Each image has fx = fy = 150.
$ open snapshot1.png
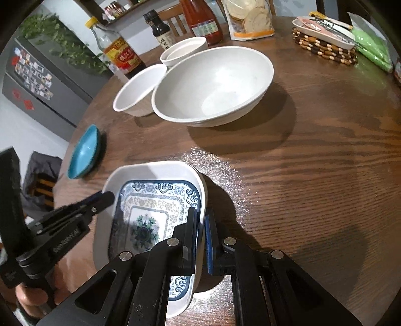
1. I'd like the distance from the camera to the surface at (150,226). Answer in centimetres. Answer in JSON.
{"result_cm": 15.9}
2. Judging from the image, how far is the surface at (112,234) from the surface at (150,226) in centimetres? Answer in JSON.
{"result_cm": 6.9}
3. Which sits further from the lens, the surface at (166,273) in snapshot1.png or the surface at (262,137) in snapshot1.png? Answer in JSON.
{"result": "surface at (262,137) in snapshot1.png"}
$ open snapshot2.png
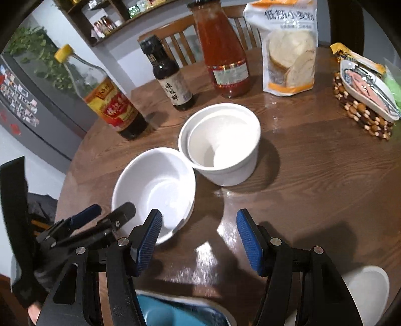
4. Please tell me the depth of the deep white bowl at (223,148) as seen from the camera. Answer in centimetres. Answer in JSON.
{"result_cm": 19.9}
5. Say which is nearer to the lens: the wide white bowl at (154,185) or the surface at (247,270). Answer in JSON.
{"result": "surface at (247,270)"}
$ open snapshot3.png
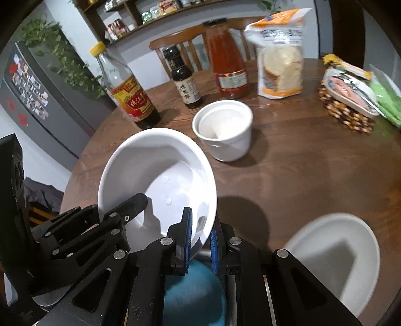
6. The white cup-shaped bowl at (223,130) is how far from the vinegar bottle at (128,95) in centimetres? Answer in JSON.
{"result_cm": 20.8}
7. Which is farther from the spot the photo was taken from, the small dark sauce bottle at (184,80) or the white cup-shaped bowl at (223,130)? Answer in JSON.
{"result": "small dark sauce bottle"}
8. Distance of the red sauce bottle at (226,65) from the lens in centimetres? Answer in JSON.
{"result_cm": 24.3}
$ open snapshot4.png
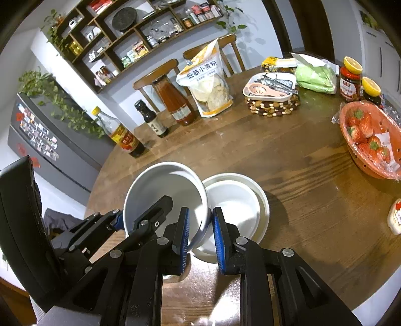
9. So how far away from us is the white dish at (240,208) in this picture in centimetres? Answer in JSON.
{"result_cm": 24.0}
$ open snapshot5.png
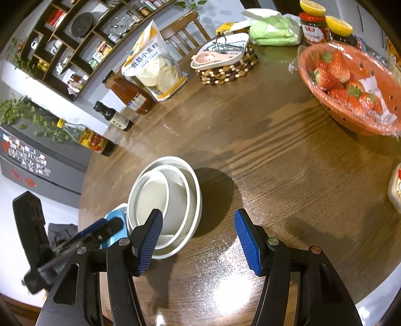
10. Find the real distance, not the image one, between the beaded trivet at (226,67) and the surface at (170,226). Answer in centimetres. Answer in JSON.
{"result_cm": 32.2}
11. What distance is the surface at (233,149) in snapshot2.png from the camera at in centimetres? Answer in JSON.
{"result_cm": 18.8}
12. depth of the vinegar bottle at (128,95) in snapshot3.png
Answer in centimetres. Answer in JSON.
{"result_cm": 26.6}
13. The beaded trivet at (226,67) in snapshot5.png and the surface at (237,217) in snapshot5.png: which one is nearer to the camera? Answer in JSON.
{"result": "surface at (237,217) in snapshot5.png"}
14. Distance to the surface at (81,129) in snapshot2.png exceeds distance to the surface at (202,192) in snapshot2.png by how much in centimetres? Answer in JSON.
{"result_cm": 69.9}
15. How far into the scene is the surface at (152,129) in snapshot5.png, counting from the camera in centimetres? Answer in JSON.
{"result_cm": 39.3}
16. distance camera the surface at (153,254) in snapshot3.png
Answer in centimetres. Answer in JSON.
{"result_cm": 6.7}
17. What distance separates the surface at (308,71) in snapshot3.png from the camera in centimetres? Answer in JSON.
{"result_cm": 30.7}
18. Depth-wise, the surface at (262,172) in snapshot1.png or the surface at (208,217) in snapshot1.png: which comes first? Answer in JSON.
{"result": "surface at (208,217) in snapshot1.png"}
